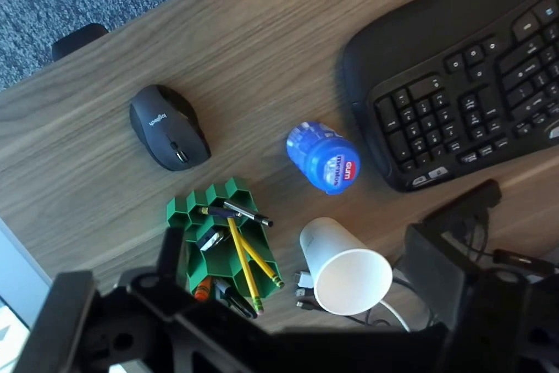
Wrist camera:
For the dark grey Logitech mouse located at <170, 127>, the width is 7 cm.
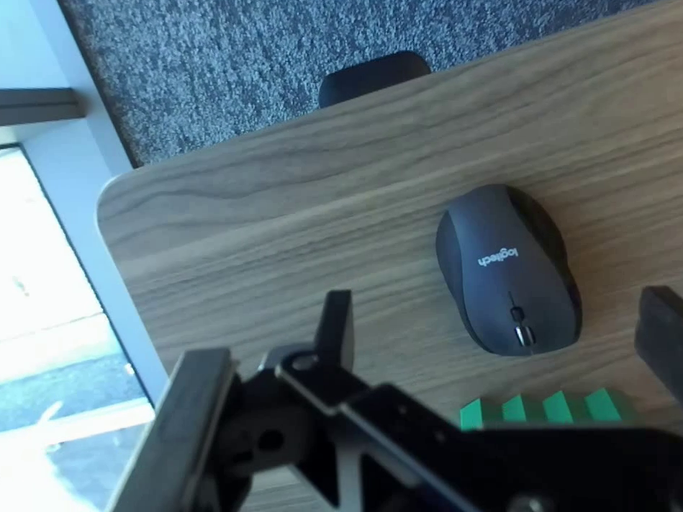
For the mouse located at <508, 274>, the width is 7 cm.
